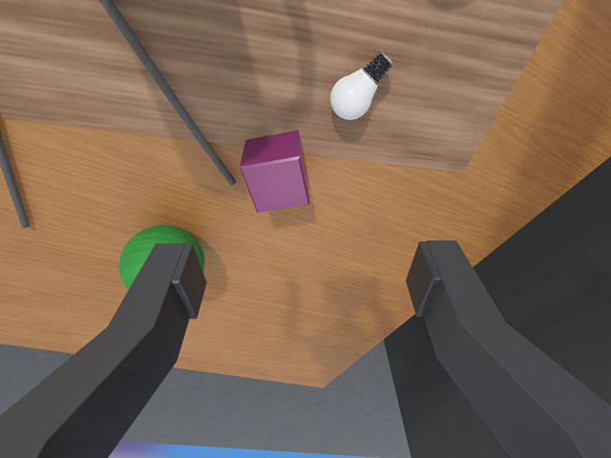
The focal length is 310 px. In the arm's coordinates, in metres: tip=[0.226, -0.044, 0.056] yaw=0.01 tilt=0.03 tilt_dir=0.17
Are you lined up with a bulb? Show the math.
Bulb: pixel (359, 88)
Where the gripper would land: (297, 95)
Gap right in the image ~ 0.036 m
Gap up in the image ~ 0.012 m
Image right, in the arm's axes = (cos(yaw), sin(yaw)) = (cos(0.01), sin(0.01)) = (1.000, 0.010)
Image up, in the arm's axes = (-sin(yaw), cos(yaw)) = (-0.010, 1.000)
Move = gap right * image right + gap up * image up = 0.036 * (1.000, 0.010) + 0.012 * (-0.010, 1.000) = (0.036, 0.012) m
Target = tip + move = (0.226, -0.044) + (0.036, 0.012) = (0.262, -0.032) m
Length of the move = sqrt(0.036**2 + 0.012**2) = 0.038 m
Lined up (within 0.02 m)? 0.038 >= 0.02, so no
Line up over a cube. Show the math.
Cube: pixel (276, 171)
Where the gripper would land: (297, 95)
Gap right in the image ~ -0.015 m
Gap up in the image ~ -0.033 m
Image right, in the arm's axes = (cos(yaw), sin(yaw)) = (cos(0.01), sin(0.01)) = (1.000, 0.010)
Image up, in the arm's axes = (-sin(yaw), cos(yaw)) = (-0.010, 1.000)
Move = gap right * image right + gap up * image up = -0.015 * (1.000, 0.010) + (-0.033) * (-0.010, 1.000) = (-0.015, -0.033) m
Target = tip + move = (0.226, -0.044) + (-0.015, -0.033) = (0.211, -0.077) m
Length of the move = sqrt((-0.015)**2 + (-0.033)**2) = 0.036 m
Lined up already (within 0.02 m)? 0.036 >= 0.02, so no
